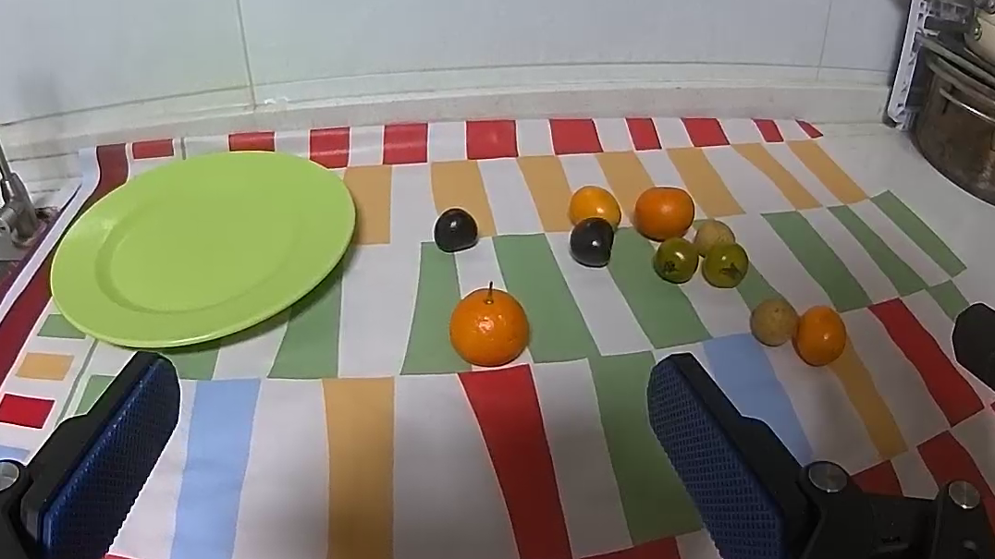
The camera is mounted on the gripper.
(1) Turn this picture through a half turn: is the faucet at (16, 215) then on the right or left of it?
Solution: Right.
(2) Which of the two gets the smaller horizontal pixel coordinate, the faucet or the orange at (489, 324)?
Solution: The faucet.
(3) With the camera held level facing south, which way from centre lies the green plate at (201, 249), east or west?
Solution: East.
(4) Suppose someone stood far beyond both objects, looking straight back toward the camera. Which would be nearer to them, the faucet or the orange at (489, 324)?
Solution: The faucet.
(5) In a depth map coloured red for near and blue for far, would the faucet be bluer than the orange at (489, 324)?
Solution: Yes.
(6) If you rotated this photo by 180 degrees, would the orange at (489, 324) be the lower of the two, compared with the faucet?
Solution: No.
